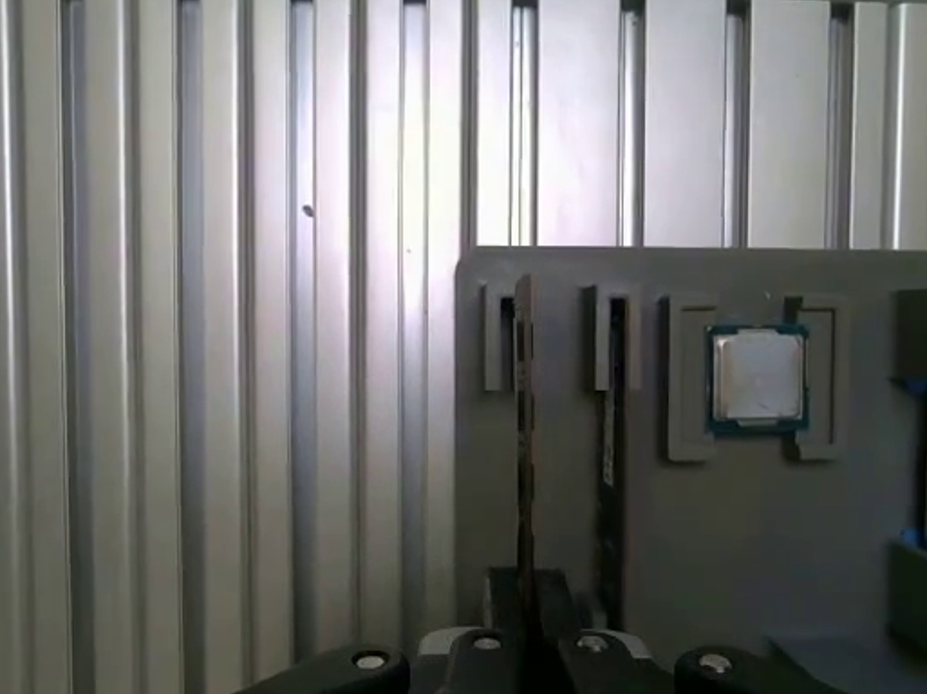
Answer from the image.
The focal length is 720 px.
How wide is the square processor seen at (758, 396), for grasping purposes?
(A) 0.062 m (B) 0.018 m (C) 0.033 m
(C)

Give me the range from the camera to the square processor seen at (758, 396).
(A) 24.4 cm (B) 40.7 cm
(A)

